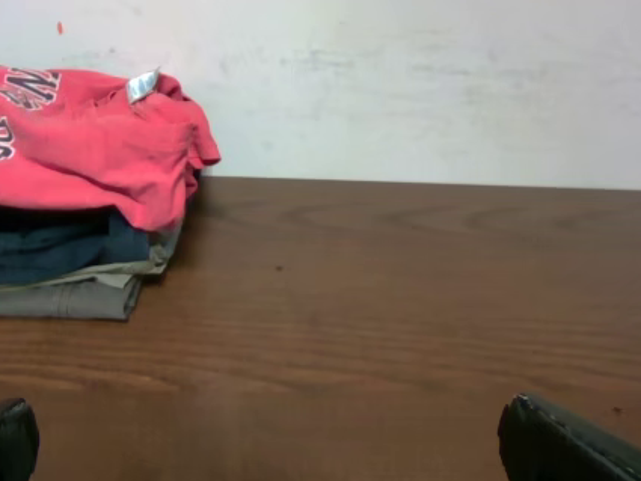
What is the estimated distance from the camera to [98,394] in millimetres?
296

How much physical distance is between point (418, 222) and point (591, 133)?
10.19 inches

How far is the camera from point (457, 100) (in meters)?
0.583

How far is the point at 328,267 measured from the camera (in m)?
0.452

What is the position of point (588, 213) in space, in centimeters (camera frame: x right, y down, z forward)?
(31.8, -3.2, 61.7)

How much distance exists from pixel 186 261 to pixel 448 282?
0.776ft

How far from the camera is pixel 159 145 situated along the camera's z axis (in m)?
0.345

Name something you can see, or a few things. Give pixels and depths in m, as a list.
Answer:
- shirt (32, 134): 0.340 m
- white wall (465, 67): 0.565 m

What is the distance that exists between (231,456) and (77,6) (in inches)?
18.75

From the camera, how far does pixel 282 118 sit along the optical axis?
0.569 m

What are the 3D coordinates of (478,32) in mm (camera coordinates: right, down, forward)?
(168, -224, 548)

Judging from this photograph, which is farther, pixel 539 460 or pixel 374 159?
pixel 374 159

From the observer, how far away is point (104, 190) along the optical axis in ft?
1.114

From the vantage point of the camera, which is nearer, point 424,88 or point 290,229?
point 290,229

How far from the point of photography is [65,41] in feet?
1.663

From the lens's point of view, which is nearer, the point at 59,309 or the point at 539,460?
the point at 539,460

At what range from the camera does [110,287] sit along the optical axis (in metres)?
0.349

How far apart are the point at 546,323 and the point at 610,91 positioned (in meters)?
0.340
